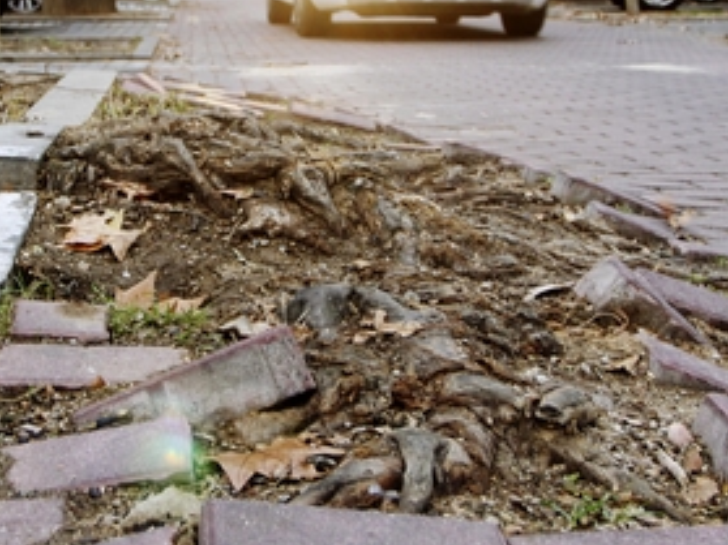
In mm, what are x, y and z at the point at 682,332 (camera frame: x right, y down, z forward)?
(599, 111, 2857)

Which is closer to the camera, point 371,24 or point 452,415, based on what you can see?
point 452,415

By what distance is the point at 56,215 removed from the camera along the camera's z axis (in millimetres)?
3282

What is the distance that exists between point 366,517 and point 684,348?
1104mm

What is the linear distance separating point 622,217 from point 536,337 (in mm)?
1261

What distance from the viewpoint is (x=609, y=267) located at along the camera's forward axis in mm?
2990

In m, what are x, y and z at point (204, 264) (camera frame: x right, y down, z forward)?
(-0.33, -0.02, 3.07)

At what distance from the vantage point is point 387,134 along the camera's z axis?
4969 millimetres

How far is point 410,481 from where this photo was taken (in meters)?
2.04

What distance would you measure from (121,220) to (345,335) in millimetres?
819

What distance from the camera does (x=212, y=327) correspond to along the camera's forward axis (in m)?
2.70

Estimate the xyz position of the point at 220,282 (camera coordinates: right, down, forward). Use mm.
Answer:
(-288, 21, 2959)

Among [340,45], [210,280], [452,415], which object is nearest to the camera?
[452,415]

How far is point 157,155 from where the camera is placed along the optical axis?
11.4ft

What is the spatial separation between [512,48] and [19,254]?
332 inches

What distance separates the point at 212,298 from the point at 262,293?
0.10 meters

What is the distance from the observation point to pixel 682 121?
648 cm

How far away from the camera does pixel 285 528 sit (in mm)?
1863

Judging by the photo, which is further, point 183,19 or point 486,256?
point 183,19

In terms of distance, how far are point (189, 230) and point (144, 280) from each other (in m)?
0.35

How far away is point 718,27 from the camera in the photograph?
47.0 ft

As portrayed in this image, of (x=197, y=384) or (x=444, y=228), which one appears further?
(x=444, y=228)

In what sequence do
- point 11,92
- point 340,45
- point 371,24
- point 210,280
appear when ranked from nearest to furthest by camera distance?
point 210,280 < point 11,92 < point 340,45 < point 371,24
